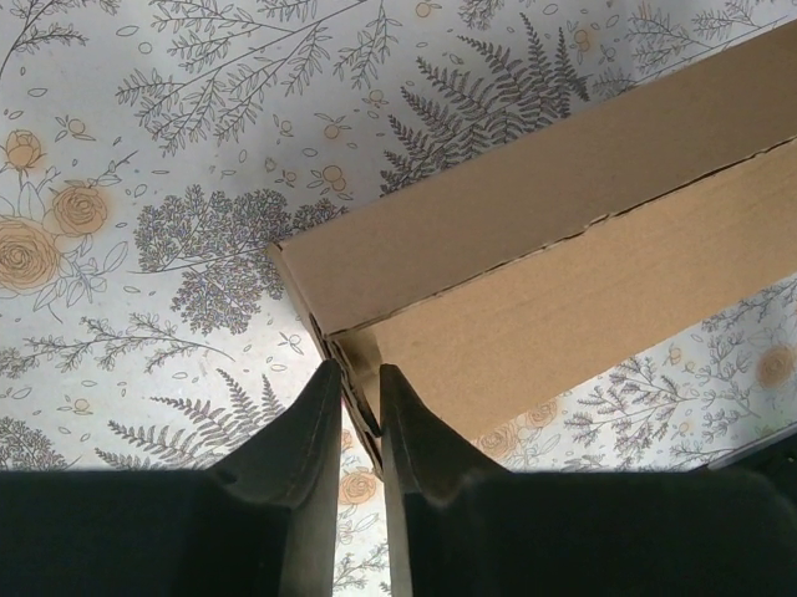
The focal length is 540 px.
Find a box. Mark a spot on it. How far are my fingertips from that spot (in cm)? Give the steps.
Where the fingertips would meet: pixel (364, 371), depth ≈ 14.9 cm
Box: pixel (745, 195), depth ≈ 17.3 cm
Forward = object depth - fingertip depth = 17.3 - 14.9 = 2.4 cm
Right of the fingertips ≈ 12.4 cm
Down from the fingertips ≈ -5.4 cm
Distance = √(forward² + right² + down²) = √(2.4² + 12.4² + (-5.4)²) = 13.7 cm
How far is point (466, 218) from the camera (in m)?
0.157
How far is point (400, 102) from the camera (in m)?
0.320
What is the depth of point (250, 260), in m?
0.321
